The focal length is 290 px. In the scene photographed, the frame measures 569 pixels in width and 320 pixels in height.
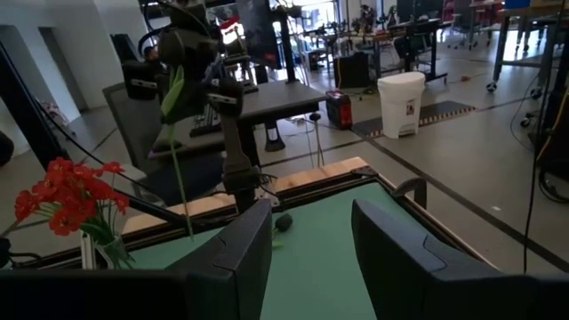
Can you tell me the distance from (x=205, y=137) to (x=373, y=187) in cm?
74.5

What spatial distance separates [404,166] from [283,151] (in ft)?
4.231

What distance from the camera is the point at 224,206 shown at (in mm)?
816

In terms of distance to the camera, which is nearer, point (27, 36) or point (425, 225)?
point (425, 225)

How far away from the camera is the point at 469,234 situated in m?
1.721

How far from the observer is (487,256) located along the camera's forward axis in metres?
1.560

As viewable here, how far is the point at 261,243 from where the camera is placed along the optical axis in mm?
89

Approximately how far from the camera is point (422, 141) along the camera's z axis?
114.10 inches

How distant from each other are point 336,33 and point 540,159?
373.7 cm

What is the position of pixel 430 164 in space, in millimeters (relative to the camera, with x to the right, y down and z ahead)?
(1244, 28, 2499)

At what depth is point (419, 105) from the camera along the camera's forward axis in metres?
2.998

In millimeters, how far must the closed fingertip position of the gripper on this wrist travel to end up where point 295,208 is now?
659

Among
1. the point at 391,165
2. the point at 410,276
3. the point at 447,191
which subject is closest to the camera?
the point at 410,276

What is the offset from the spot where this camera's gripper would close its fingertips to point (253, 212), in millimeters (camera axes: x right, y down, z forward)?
(-21, -2, -16)

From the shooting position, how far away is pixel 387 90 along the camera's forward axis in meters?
2.918

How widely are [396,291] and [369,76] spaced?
543.7cm

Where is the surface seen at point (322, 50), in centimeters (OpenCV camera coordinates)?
(62.8, -199.6, 520.2)

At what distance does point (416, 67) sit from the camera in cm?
477.2

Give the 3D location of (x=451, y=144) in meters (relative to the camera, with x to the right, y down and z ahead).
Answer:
(1.577, -0.158, 2.766)

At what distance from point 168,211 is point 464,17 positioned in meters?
6.265

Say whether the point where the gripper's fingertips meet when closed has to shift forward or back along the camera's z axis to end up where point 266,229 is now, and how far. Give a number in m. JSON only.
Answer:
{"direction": "back", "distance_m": 0.018}

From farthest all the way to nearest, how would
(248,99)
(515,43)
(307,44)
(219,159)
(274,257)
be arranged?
1. (307,44)
2. (515,43)
3. (219,159)
4. (248,99)
5. (274,257)

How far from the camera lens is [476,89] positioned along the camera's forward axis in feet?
13.126

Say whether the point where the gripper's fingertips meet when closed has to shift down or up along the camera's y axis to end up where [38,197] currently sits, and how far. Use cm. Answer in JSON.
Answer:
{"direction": "down", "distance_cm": 3.7}

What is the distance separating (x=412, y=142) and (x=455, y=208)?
1.100 metres

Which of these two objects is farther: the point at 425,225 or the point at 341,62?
the point at 341,62

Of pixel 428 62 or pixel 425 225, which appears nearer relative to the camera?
pixel 425 225
